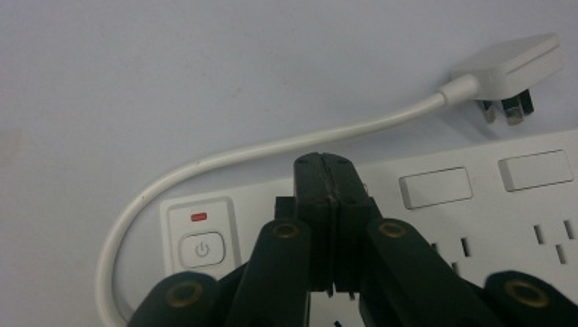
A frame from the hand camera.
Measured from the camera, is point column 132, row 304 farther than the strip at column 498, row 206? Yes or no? Yes.
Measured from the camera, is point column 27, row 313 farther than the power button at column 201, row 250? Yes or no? Yes.
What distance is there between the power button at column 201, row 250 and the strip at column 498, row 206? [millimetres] 126
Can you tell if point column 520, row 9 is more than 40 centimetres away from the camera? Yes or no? No.
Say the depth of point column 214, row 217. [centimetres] 13.7
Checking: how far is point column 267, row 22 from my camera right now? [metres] 0.180
